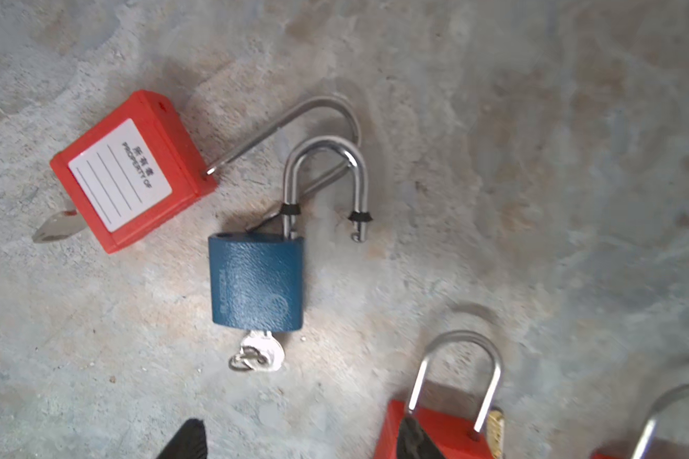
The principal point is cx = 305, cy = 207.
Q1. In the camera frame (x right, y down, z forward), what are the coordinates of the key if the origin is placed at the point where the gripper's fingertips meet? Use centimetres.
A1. -1.2, -0.5, 5.7

